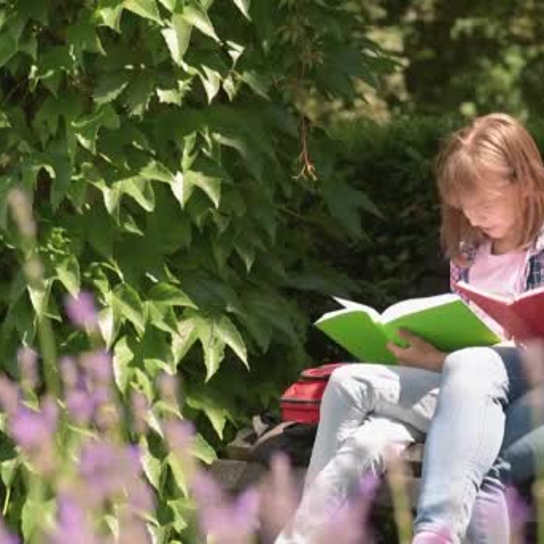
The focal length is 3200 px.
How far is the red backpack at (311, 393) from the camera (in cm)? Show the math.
Edge pixels: (281, 420), (343, 364)
True size ≈ 18.9 cm
Size in the image = √((343 - 281)² + (420 - 364)²) = 84 px
Depth = focal length · true size / size in the image = 3200 · 18.9 / 84 = 720.0 cm
